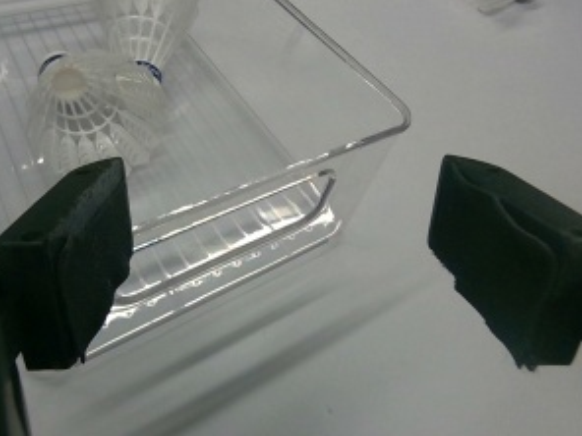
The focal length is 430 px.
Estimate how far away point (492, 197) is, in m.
0.083
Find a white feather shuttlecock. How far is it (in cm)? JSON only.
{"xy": [97, 99], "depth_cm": 22.7}
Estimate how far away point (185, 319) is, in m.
0.180
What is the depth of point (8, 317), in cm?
6.7
